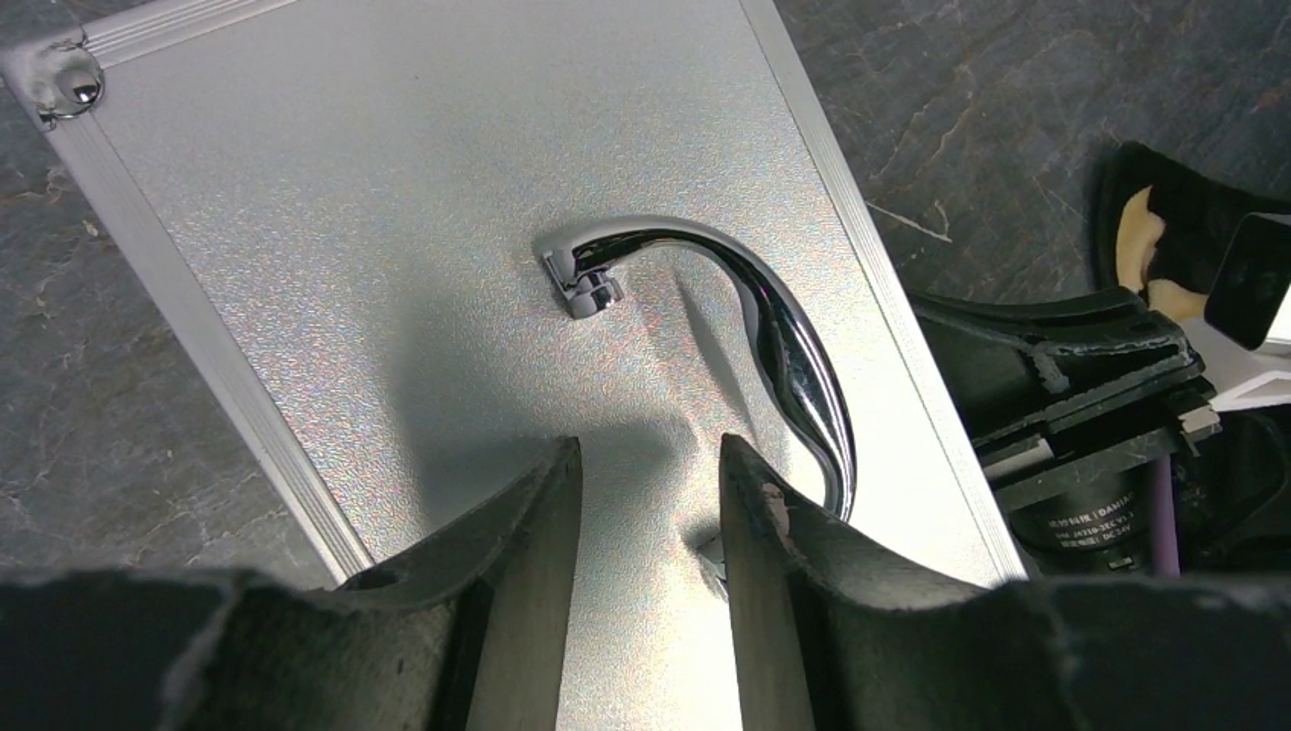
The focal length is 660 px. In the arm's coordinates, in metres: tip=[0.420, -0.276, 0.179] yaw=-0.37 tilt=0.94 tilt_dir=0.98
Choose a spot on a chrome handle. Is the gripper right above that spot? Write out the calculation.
Chrome handle: pixel (790, 358)
Going straight down, the gripper lands at: (639, 447)
Gap right in the image ≈ 0.030 m
Gap up in the image ≈ 0.020 m
Image right, in the arm's axes = (cos(yaw), sin(yaw)) = (cos(-0.37), sin(-0.37)) = (0.932, -0.362)
Image up, in the arm's axes = (-sin(yaw), cos(yaw)) = (0.362, 0.932)
Move = gap right · image right + gap up · image up = 0.030 · (0.932, -0.362) + 0.020 · (0.362, 0.932) = (0.035, 0.008) m
New position = tip + move = (0.420, -0.276) + (0.035, 0.008) = (0.455, -0.268) m
Length of the move = √(0.035² + 0.008²) = 0.036 m
Lined up (within 0.02 m)? 0.036 ≥ 0.02, so no
